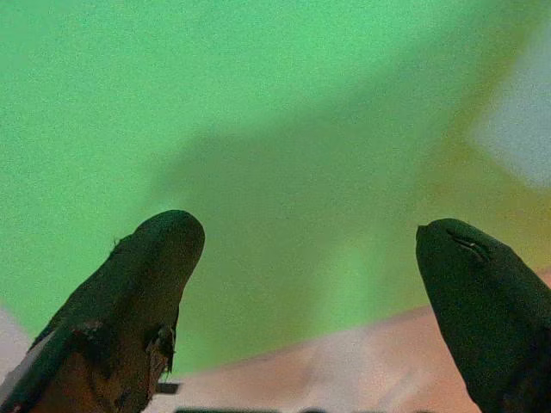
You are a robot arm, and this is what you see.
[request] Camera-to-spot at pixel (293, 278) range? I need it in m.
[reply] about 0.250 m
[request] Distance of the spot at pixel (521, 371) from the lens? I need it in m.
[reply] about 0.062 m
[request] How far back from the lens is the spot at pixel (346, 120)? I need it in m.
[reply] about 0.190 m
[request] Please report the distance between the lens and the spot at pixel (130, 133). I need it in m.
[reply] about 0.171 m
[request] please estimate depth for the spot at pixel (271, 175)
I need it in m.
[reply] about 0.200 m
